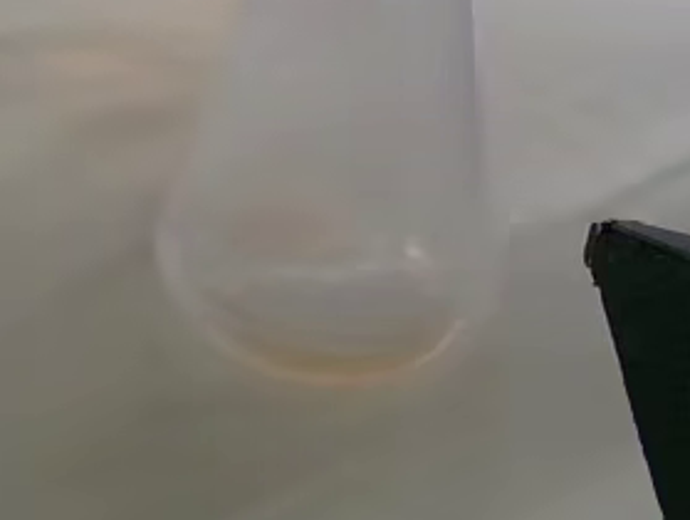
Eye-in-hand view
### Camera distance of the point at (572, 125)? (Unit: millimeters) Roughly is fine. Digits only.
337

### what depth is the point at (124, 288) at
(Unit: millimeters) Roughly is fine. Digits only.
226

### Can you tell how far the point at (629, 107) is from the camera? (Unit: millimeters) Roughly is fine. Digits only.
352

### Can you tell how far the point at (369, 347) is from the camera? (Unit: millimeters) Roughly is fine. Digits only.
222

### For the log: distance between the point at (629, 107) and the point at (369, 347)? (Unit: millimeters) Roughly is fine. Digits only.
175

